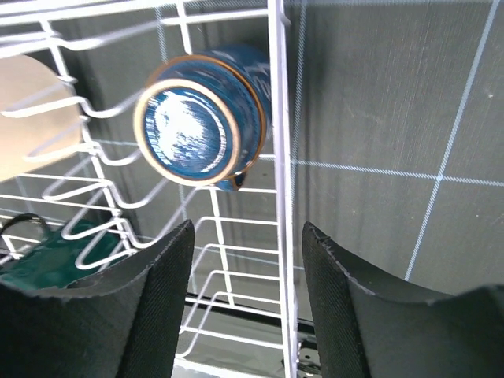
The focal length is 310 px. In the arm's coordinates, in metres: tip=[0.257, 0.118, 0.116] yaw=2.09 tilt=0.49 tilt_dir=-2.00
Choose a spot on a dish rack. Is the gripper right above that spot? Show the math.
Dish rack: at (24, 12)
Where the gripper would land: (290, 152)
Error right in the image ≈ -0.224 m
Error up in the image ≈ 0.097 m
Image right, in the arm's axes = (cos(yaw), sin(yaw)) = (cos(2.09), sin(2.09)) = (-0.496, 0.868)
Image up, in the arm's axes = (-sin(yaw), cos(yaw)) = (-0.868, -0.496)
Move = error right × image right + error up × image up = -0.224 × (-0.496, 0.868) + 0.097 × (-0.868, -0.496) = (0.027, -0.243) m
Target = tip + move = (0.257, 0.118) + (0.027, -0.243) = (0.284, -0.125) m
Distance to move = √(0.027² + (-0.243)²) = 0.244 m
Lined up (within 0.02 m)? 0.244 ≥ 0.02, so no
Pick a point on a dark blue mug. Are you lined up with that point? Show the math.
Dark blue mug: at (201, 122)
Where the gripper would land: (290, 152)
Error right in the image ≈ -0.019 m
Error up in the image ≈ 0.050 m
Image right, in the arm's axes = (cos(yaw), sin(yaw)) = (cos(2.09), sin(2.09)) = (-0.496, 0.868)
Image up, in the arm's axes = (-sin(yaw), cos(yaw)) = (-0.868, -0.496)
Move = error right × image right + error up × image up = -0.019 × (-0.496, 0.868) + 0.050 × (-0.868, -0.496) = (-0.034, -0.041) m
Target = tip + move = (0.257, 0.118) + (-0.034, -0.041) = (0.223, 0.077) m
Distance to move = √((-0.034)² + (-0.041)²) = 0.053 m
Lined up (within 0.02 m)? 0.053 ≥ 0.02, so no
